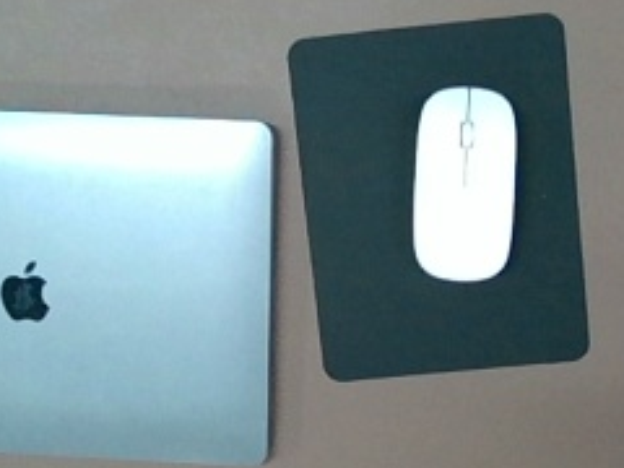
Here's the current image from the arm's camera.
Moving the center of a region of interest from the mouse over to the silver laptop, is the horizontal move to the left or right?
Left.
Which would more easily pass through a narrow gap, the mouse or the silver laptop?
The mouse.
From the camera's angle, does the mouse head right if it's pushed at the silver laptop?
No.
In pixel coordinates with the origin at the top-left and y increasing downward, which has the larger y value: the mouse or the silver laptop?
The silver laptop.
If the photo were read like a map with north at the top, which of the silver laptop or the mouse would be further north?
The mouse.
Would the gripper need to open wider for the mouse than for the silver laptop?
No.
